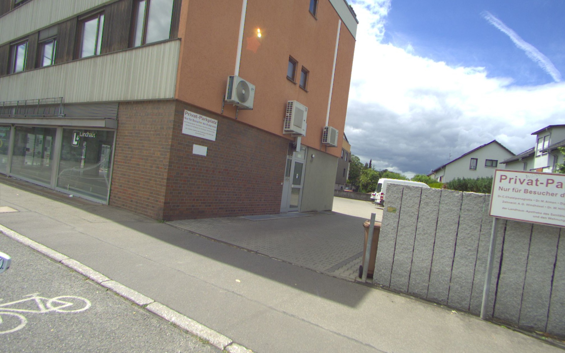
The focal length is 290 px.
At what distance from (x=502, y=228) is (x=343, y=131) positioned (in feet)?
42.9

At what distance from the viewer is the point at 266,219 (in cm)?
1000

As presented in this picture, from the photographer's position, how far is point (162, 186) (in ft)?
24.1

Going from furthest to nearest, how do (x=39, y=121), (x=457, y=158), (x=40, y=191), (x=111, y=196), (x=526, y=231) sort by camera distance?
(x=457, y=158) → (x=39, y=121) → (x=40, y=191) → (x=111, y=196) → (x=526, y=231)

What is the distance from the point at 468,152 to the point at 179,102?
48.2 m

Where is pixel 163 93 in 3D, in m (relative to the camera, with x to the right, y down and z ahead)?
(-3.04, -2.20, 7.33)

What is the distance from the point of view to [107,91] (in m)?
8.76

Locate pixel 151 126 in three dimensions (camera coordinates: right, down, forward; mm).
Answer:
(-3541, -1505, 7762)

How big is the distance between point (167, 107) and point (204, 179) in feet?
6.80

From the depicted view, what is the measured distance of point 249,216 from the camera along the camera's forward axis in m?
10.2

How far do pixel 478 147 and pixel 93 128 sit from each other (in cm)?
4978

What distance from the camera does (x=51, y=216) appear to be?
6.73 metres

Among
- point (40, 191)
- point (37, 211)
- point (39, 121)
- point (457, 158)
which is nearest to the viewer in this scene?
point (37, 211)

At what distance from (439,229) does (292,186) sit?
28.0 ft

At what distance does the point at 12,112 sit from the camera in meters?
13.3

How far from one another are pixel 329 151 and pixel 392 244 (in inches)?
427

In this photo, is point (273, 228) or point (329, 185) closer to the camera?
point (273, 228)

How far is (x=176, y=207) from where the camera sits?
24.9 ft

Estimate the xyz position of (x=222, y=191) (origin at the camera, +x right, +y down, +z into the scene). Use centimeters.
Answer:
(-191, 20, 897)

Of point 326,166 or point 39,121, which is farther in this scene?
point 326,166

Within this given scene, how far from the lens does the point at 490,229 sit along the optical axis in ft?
12.8

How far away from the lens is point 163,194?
733 cm

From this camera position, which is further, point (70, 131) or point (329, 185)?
point (329, 185)
